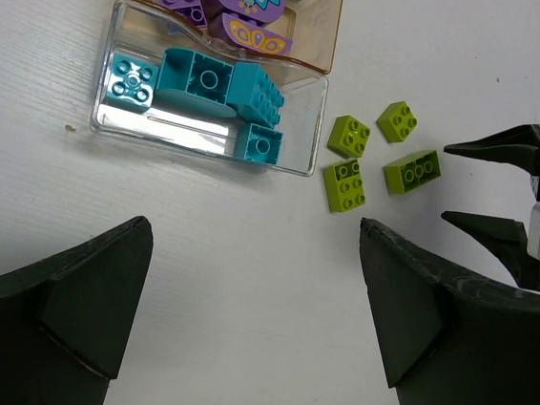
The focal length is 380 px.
Which way, and how far, should the hand shift sideways to be centered on the amber tray at <322, 23>?
5.0cm right.
how far do I still have to push forward to be even with the amber tray at <322, 23>
Around 21.9cm.
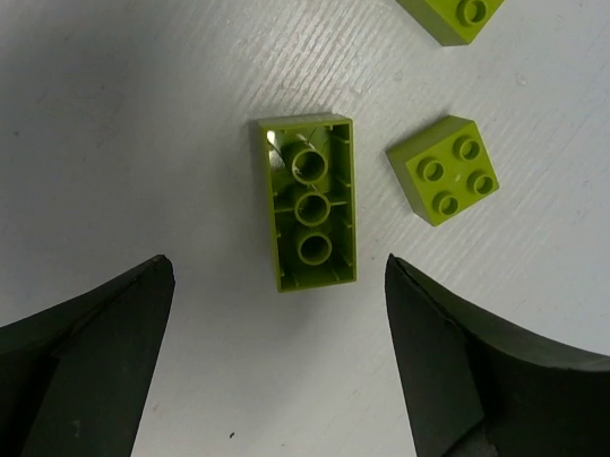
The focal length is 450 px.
Which way, and how far, should the hand shift sideways to be centered on the inverted lime brick?
1.1cm right.
how far do I still have to push forward to be even with the inverted lime brick
Around 3.1cm.
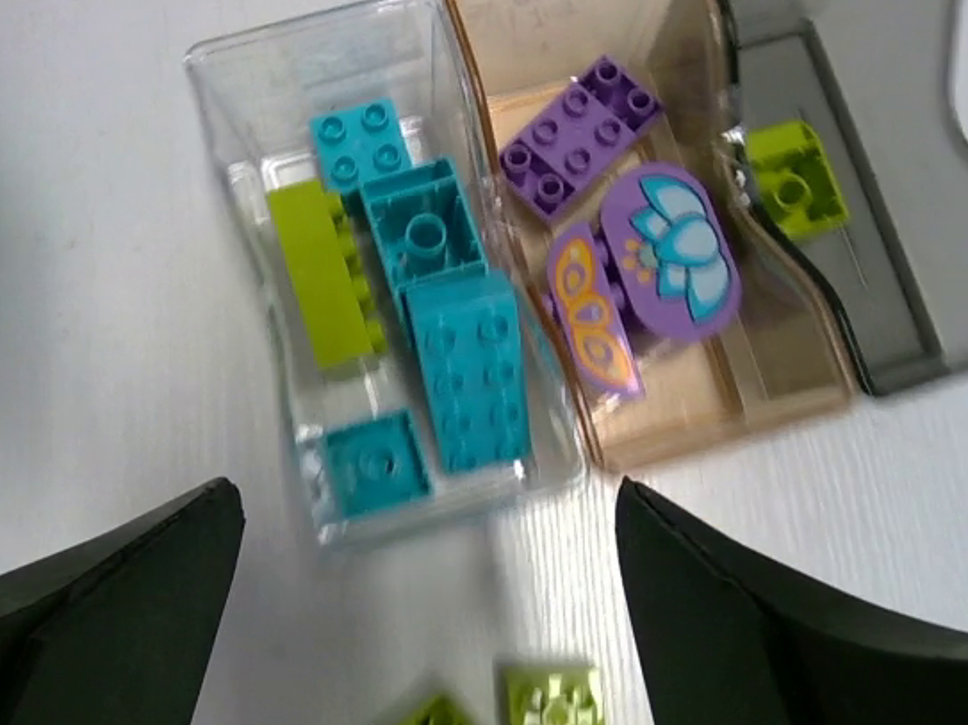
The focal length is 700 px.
Which way, and how far, should the hand shift sideways to be centered on the grey tray at <886, 284>?
17.4cm right.
how far do I still have to push forward to be even with the amber tray at <812, 401>
Around 5.5cm.
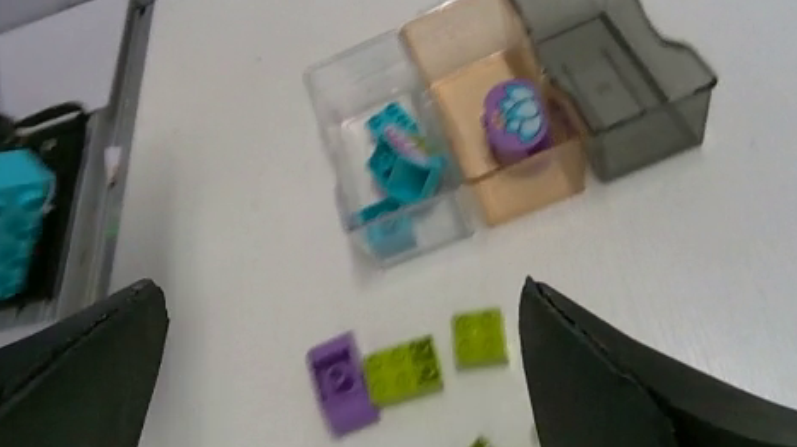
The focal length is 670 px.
Which way, and how far, should the hand shift sideways to be centered on the amber tray at <463, 96>?
7.8cm right.
how far do I still have to push forward to be even with the amber tray at <463, 96>
Around 33.6cm.
